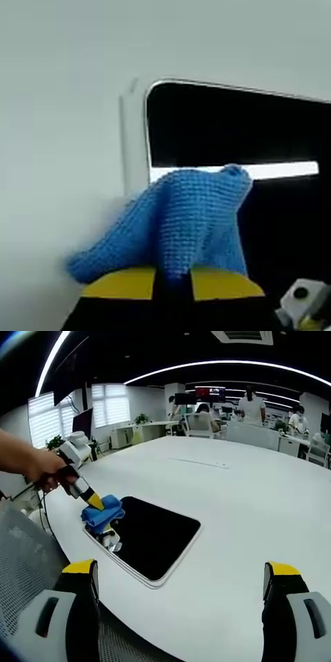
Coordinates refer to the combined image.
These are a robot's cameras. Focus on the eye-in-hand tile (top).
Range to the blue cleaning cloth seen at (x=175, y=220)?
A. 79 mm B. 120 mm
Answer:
B
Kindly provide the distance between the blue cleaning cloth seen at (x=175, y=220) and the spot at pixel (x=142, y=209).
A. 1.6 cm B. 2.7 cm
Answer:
A
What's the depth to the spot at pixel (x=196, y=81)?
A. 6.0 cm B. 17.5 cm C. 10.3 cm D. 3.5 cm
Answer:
B
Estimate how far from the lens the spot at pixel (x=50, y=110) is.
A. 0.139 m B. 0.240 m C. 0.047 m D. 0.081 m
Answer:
A
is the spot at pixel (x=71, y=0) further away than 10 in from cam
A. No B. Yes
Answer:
A
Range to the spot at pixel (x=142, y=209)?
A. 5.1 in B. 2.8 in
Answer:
A
